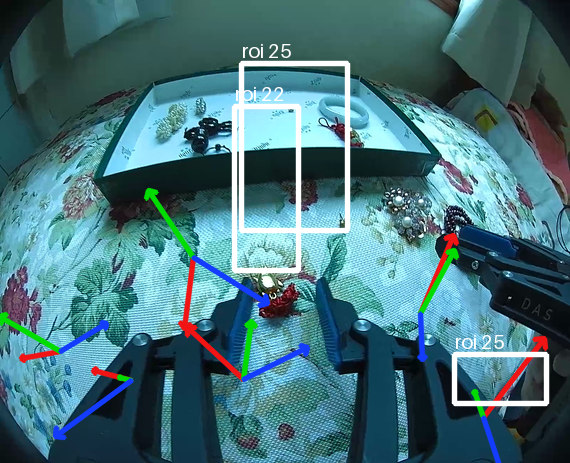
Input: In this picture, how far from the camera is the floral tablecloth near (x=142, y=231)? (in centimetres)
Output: 14.2 cm.
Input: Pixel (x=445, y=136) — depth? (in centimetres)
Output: 29.8 cm.
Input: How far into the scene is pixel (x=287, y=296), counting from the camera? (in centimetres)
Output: 12.0 cm.
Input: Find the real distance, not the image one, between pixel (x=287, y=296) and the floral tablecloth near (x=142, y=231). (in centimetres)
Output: 11.7 cm.
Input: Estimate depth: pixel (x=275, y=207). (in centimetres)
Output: 16.5 cm.
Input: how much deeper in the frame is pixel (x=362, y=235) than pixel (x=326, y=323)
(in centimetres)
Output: 7.4 cm.
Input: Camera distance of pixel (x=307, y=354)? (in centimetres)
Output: 11.3 cm.
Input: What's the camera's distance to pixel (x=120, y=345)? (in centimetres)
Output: 9.7 cm.
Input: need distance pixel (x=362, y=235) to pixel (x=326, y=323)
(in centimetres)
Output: 9.3 cm.
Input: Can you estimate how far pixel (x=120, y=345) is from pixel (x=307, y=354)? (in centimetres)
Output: 12.0 cm.
